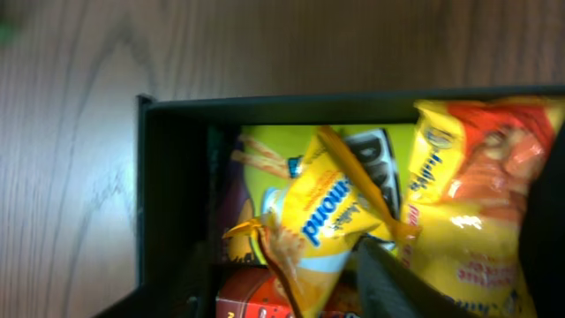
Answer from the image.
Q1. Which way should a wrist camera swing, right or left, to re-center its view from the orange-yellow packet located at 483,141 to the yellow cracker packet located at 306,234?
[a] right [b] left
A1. b

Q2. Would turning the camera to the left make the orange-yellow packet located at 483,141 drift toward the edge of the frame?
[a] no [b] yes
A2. b

